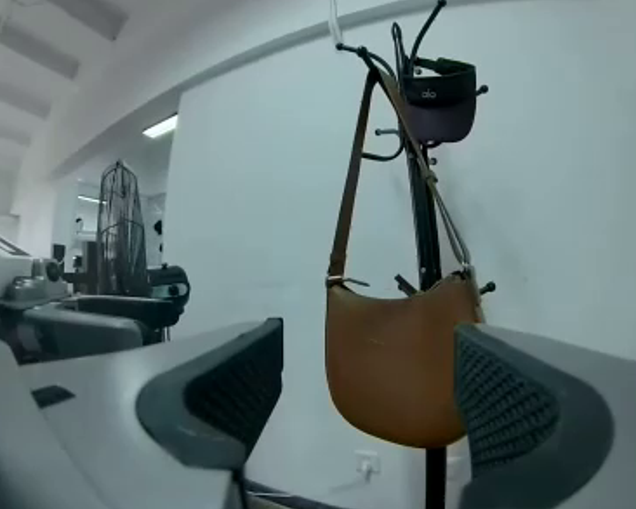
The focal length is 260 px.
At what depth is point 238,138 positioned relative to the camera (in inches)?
43.35

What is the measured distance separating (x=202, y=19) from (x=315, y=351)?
79.07 inches

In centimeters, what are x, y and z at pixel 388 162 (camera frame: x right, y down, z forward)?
(23.6, -30.7, 82.3)

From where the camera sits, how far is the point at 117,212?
2.164ft

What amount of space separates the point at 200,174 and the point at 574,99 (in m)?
1.597

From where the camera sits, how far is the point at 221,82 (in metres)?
1.171

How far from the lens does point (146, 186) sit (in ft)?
6.319

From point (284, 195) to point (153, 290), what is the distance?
55.3cm

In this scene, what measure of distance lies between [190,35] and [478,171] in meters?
1.886

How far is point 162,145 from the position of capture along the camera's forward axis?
1784mm

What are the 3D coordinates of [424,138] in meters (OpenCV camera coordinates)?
(0.191, -0.205, 0.411)

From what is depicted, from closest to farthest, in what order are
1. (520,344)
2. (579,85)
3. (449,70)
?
(520,344)
(449,70)
(579,85)

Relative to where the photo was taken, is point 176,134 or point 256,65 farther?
point 176,134

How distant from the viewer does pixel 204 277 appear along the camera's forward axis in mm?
1186

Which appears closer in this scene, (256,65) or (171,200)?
(256,65)

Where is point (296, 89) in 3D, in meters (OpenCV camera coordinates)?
(-0.112, -0.689, 0.973)

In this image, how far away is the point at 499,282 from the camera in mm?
690

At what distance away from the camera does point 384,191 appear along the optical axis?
32.78 inches

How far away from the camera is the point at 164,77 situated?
1358 millimetres

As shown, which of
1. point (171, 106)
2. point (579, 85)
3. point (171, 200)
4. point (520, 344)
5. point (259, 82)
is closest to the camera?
point (520, 344)

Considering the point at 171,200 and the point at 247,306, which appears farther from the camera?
the point at 171,200

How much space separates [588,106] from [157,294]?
1536 mm

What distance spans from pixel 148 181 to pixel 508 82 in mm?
2404
